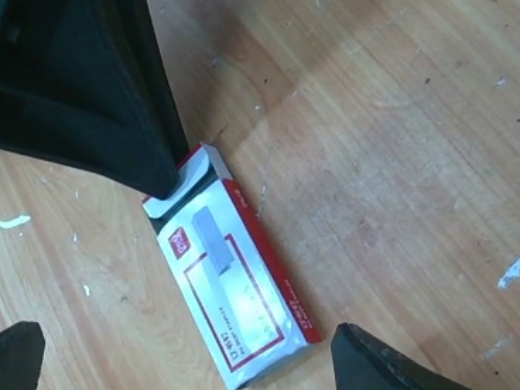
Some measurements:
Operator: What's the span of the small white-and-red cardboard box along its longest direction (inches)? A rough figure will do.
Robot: 3
